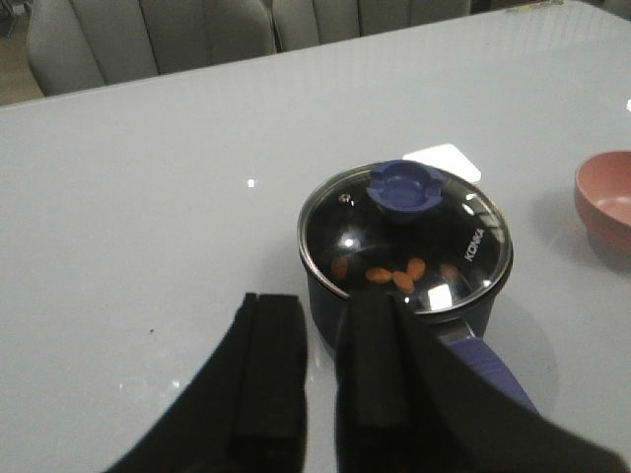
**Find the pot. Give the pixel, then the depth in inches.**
column 325, row 297, 14.6 inches

